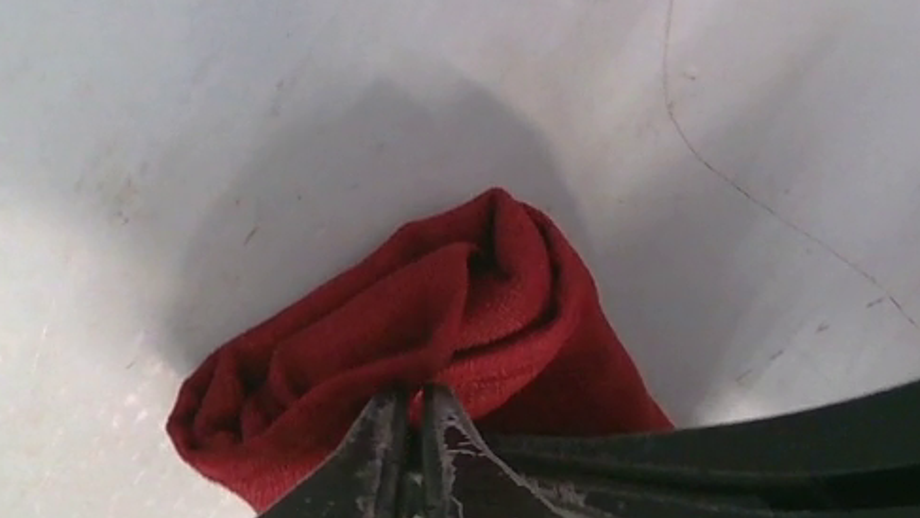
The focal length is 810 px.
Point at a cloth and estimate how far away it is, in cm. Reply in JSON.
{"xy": [465, 309], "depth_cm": 14.8}
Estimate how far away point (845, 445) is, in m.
0.154
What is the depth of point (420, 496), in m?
0.132
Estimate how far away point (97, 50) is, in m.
0.116
